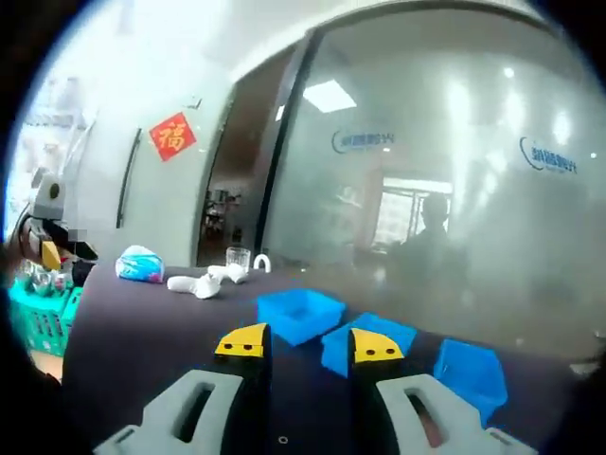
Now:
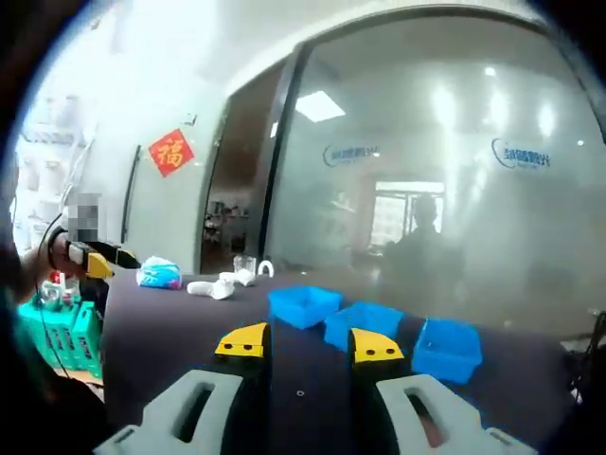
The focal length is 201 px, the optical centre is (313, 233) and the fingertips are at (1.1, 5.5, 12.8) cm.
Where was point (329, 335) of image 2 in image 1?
[326, 355]
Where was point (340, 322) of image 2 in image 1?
[340, 341]
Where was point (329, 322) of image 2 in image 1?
[327, 343]
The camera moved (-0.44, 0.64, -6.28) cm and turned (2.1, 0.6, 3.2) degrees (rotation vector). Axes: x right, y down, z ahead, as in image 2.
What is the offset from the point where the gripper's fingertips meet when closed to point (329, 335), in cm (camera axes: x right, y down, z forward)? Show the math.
Same point in image 1: (326, 355)
Lens distortion: too large to triangulate
Estimated depth: about 34.9 cm
Right of the camera: about 2.9 cm
Down from the camera: about 19.5 cm
From the fingertips = (right, down, depth) - fingertips = (2.9, 19.5, 34.9) - (1.1, 5.5, 12.8) = (1.8, 14.0, 22.1) cm
If I closed now, would that point be between the fingertips? no
